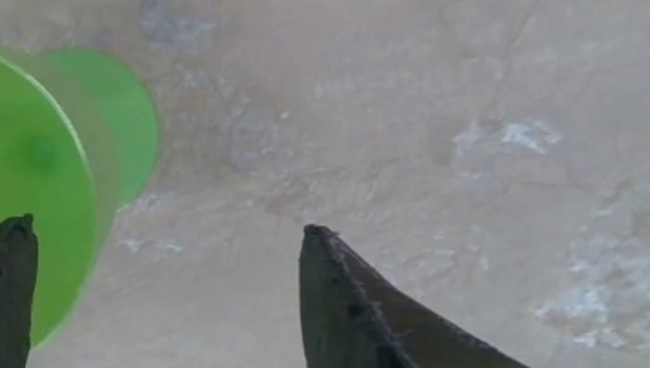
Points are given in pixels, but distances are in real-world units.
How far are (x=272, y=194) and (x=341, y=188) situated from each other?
3.0cm

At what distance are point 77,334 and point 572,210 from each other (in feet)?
0.729

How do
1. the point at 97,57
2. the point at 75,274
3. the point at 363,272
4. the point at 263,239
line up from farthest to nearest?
the point at 263,239
the point at 97,57
the point at 75,274
the point at 363,272

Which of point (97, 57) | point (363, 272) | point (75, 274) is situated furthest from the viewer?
point (97, 57)

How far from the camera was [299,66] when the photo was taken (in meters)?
0.333

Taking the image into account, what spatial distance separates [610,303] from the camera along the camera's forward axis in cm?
36.3

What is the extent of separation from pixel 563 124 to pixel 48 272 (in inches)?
9.31

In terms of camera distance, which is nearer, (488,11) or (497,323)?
(488,11)

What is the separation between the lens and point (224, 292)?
13.64 inches

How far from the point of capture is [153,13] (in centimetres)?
32.3

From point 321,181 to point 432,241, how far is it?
5.4 centimetres

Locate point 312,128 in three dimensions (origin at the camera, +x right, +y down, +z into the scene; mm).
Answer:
(-7, -24, 338)

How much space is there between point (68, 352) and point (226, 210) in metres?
0.096

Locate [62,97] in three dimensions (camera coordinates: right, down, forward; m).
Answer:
(-0.061, -0.020, 0.173)

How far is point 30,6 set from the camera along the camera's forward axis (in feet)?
1.042

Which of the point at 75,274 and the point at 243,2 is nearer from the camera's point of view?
the point at 75,274

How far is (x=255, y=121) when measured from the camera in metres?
0.335

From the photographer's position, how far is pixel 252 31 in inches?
12.93

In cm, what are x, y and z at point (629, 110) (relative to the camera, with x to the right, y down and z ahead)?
(12.6, -3.2, 34.9)

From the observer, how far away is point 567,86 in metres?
0.345

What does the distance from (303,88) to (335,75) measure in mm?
15

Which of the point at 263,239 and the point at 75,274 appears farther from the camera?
the point at 263,239

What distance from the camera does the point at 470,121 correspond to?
344 millimetres
